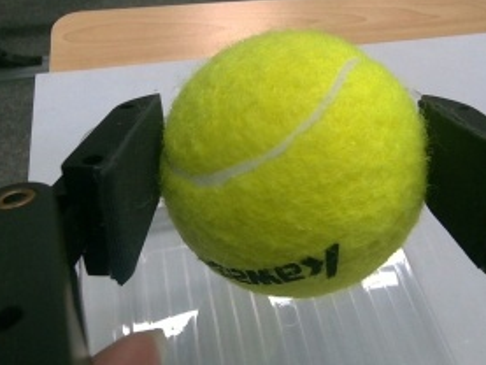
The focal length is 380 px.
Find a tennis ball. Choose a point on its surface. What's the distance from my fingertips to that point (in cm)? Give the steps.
Where the fingertips would meet: at (281, 137), depth: about 10.8 cm
Tennis ball: at (292, 162), depth: about 7.9 cm
Ahead = object depth - fingertip depth = 7.9 - 10.8 = -2.9 cm
Right of the fingertips: about 0.1 cm
Down from the fingertips: about 0.6 cm
Straight-line distance = sqrt(ahead^2 + right^2 + down^2) = sqrt((-2.9)^2 + 0.1^2 + 0.6^2) = 3.0 cm
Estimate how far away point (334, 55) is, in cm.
8.9
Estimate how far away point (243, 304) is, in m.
0.20
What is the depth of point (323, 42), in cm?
9.2
